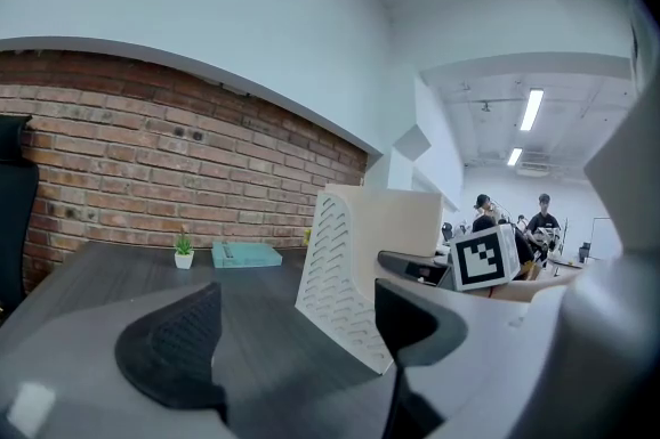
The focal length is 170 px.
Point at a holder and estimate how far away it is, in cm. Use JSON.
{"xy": [344, 265], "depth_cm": 31.9}
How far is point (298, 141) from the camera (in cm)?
85.2
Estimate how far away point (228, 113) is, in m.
0.63
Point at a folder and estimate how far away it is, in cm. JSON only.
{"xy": [247, 252], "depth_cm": 62.5}
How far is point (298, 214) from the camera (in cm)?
90.4
